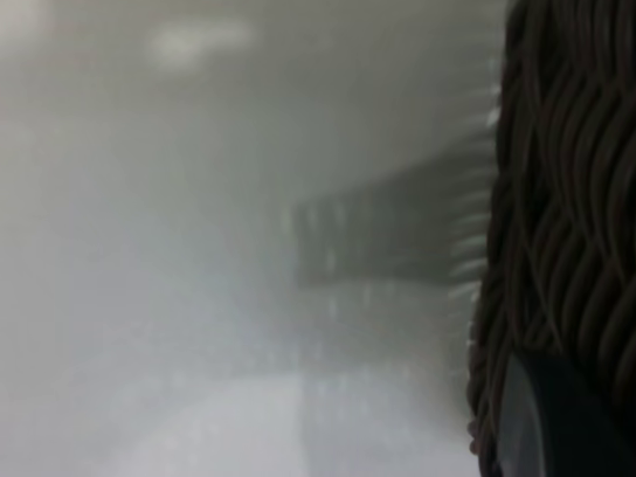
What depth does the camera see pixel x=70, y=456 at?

16.2 cm

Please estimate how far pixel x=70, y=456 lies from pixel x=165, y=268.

5.0 cm

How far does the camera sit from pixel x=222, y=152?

14.5 cm

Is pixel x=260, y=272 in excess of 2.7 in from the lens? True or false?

True

